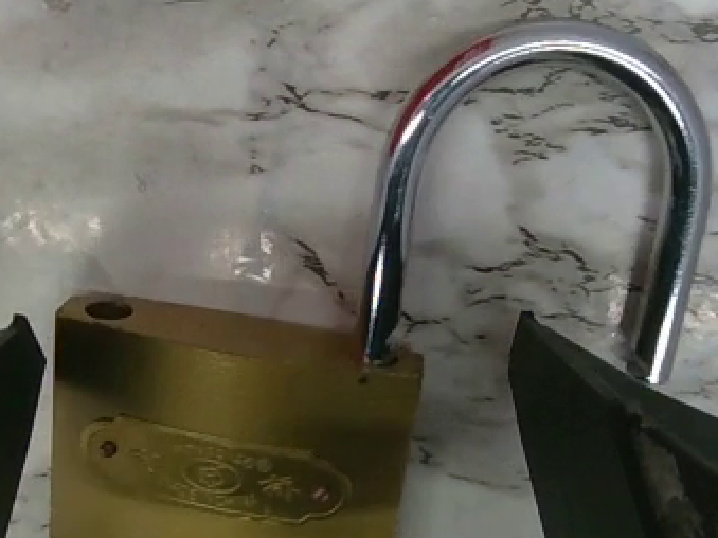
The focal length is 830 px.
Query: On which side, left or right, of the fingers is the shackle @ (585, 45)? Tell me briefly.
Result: To line up with the shackle @ (585, 45), the gripper must shift right.
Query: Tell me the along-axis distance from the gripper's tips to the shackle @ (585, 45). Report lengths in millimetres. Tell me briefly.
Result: The along-axis distance from the fingertips to the shackle @ (585, 45) works out to 28 mm.
